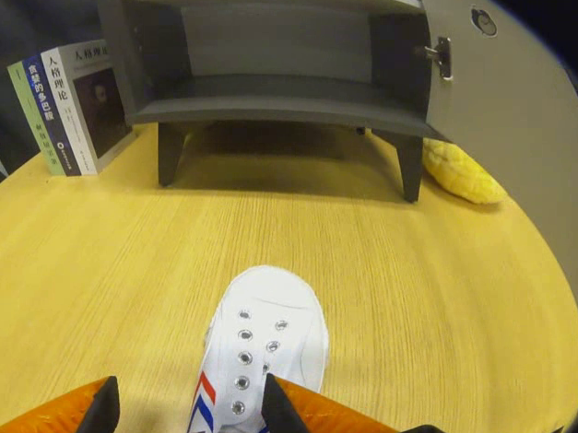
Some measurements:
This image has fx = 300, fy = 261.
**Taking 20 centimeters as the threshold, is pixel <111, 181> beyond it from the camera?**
yes

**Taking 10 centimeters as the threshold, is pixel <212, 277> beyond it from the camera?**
yes

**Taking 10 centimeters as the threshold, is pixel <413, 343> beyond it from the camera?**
yes

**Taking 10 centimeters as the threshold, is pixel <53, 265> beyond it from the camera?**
yes

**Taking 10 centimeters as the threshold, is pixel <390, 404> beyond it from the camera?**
yes

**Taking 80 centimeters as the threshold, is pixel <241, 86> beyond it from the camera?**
no

